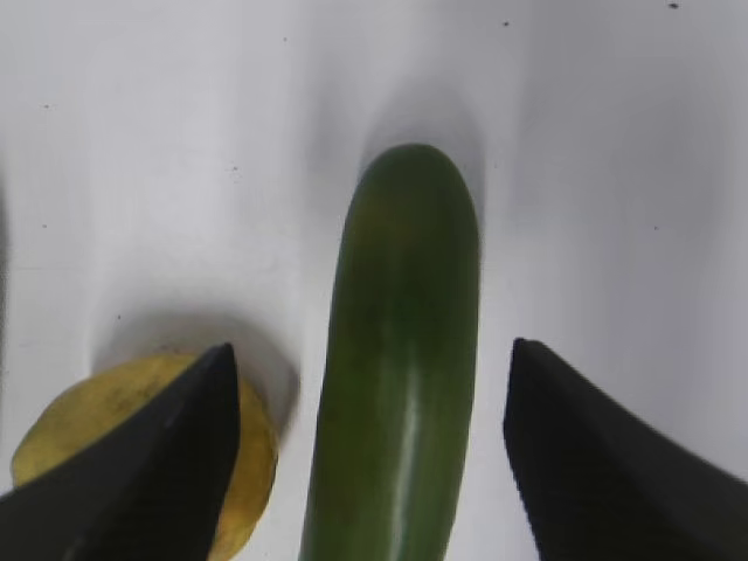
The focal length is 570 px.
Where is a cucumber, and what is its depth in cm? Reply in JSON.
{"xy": [395, 402], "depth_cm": 14.8}
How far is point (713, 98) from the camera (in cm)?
16.2
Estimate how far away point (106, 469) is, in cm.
7.5
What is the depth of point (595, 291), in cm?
17.5
